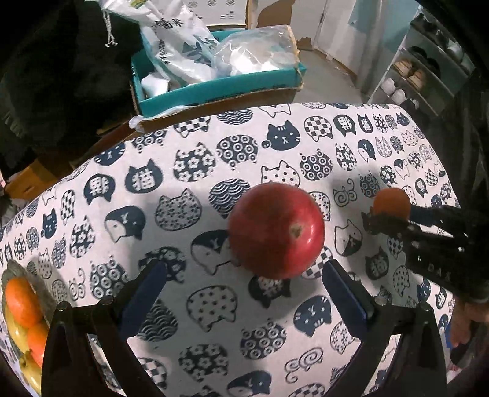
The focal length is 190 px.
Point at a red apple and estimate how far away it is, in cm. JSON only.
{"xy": [277, 231], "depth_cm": 10.6}
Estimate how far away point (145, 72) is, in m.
0.313
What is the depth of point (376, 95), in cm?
75.4
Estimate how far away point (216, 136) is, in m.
0.175
